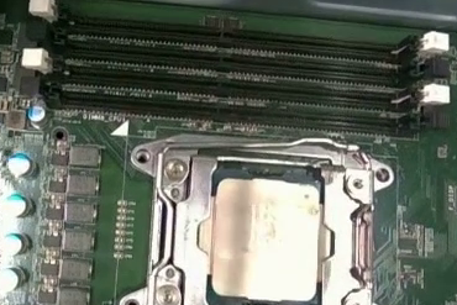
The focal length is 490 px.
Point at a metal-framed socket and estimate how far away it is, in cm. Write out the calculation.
Position in the image: (166, 245)
Edge pixels: (152, 242), (372, 246)
Apparent size = √((372 − 152)² + (246 − 242)²) = 220 px
Real size ≈ 8.4 cm
Distance = focal length × real size ÷ apparent size = 490 × 8.4 ÷ 220 = 18.7 cm
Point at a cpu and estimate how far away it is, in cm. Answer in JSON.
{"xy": [264, 238], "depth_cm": 18.1}
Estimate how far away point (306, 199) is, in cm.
18.4
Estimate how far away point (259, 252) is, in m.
0.18
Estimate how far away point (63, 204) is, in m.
0.18
